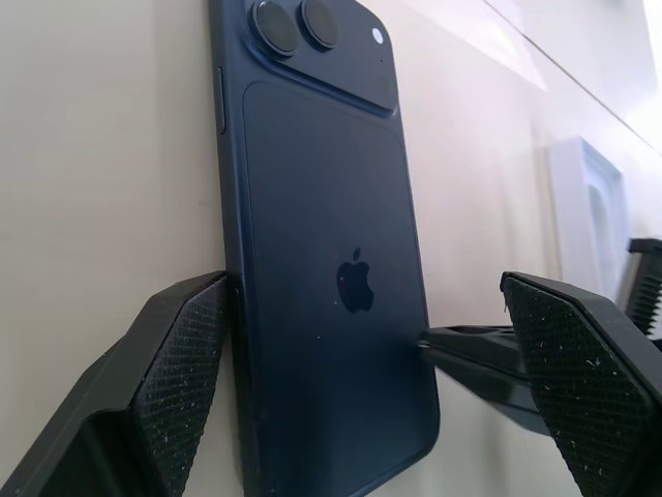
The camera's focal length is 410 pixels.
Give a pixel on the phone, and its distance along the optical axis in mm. (321, 260), 111 millimeters
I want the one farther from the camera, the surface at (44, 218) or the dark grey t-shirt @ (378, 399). The camera can't see the dark grey t-shirt from here.
